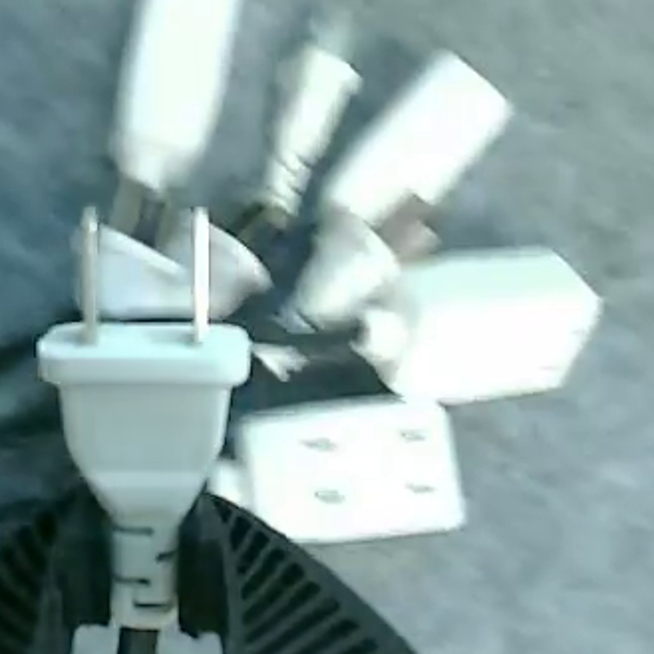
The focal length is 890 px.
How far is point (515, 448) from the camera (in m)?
0.238
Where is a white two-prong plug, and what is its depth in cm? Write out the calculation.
Position in the image: (144, 388)
Edge pixels: (58, 387), (224, 437)
Size in the image = √((224 - 58)² + (437 - 387)²) = 173 px
Real size ≈ 2.3 cm
Depth = focal length × real size / size in the image = 890 × 2.3 / 173 = 11.8 cm
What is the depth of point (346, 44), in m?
0.236
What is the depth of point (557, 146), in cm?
24.6
